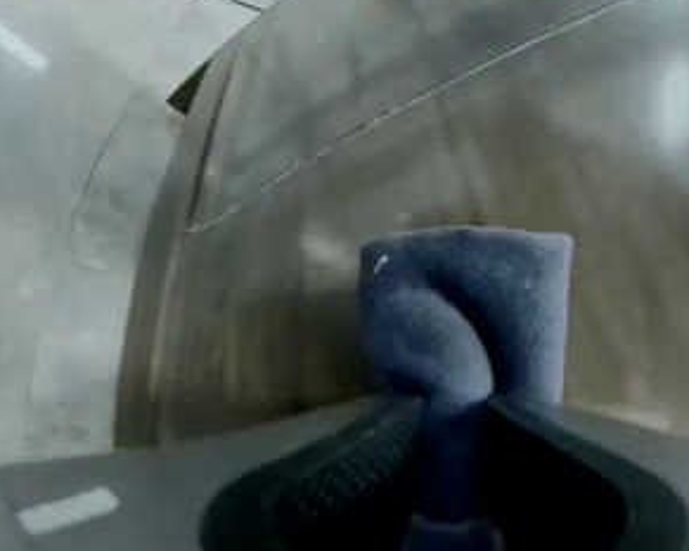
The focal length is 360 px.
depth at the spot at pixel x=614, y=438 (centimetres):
6.3
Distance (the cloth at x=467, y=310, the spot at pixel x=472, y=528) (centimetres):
7.2
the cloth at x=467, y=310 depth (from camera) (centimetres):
10.8
